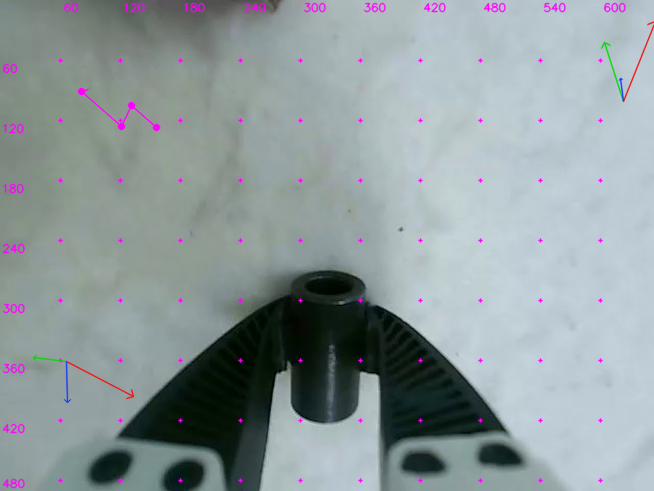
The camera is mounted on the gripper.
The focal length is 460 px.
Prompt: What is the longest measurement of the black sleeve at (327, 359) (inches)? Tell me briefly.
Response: 1.5 inches, roughly.

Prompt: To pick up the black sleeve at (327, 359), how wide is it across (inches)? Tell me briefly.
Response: roughly 0.8 inches

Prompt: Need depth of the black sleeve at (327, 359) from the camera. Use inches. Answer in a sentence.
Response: The black sleeve at (327, 359) sits about 4.3 inches away.

